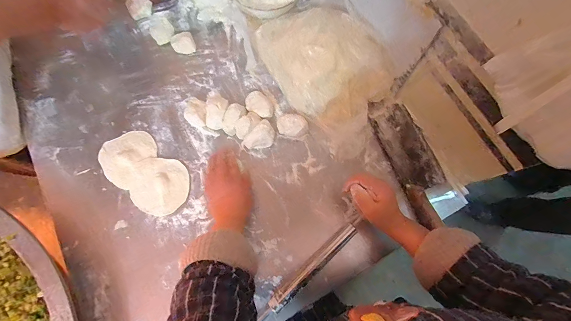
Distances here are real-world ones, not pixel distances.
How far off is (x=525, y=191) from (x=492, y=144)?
90 mm

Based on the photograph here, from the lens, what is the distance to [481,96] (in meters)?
0.428

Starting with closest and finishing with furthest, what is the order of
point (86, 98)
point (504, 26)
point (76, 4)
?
point (504, 26) < point (76, 4) < point (86, 98)

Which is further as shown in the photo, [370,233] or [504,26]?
[370,233]

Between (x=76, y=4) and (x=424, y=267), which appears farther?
(x=76, y=4)

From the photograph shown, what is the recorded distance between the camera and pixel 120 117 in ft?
1.815

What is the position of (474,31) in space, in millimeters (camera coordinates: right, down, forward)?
(277, -190, 395)

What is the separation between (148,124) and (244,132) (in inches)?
7.97

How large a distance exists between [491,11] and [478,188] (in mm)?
304

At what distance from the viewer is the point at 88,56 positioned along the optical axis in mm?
591

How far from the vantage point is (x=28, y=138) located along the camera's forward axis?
1.746ft

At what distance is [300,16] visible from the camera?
550 mm

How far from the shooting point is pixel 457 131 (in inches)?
19.50

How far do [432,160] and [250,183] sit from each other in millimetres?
372

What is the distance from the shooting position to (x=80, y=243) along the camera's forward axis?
0.475 meters

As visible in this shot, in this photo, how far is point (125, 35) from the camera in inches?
24.01

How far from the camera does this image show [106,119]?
551mm

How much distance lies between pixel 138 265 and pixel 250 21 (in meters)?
0.557

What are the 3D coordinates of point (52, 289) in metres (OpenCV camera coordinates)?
(-0.348, 0.193, 0.396)

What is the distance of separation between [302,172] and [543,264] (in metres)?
0.436

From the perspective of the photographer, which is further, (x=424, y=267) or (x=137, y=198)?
(x=137, y=198)

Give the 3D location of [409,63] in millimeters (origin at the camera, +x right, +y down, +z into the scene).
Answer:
(238, -186, 516)

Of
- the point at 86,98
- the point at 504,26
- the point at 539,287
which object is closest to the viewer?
the point at 539,287
